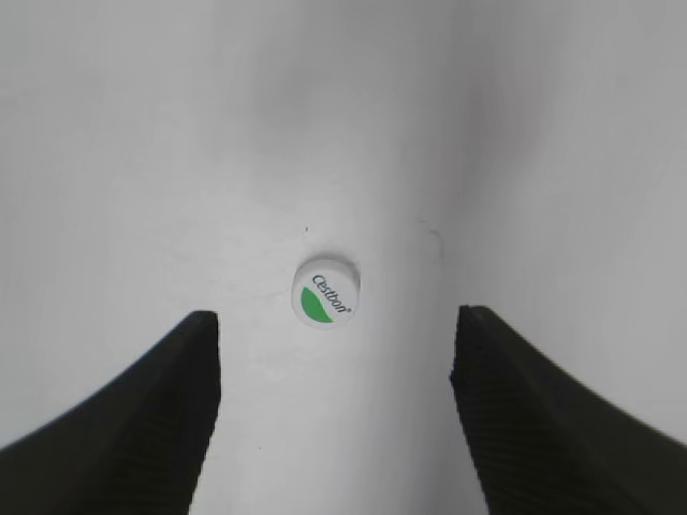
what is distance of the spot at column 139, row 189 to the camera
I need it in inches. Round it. 9 in
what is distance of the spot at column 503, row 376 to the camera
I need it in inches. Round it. 4 in
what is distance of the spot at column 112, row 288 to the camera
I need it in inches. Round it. 10 in
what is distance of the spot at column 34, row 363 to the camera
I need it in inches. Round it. 10 in
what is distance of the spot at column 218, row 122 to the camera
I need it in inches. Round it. 9 in
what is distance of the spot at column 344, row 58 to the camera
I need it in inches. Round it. 8 in
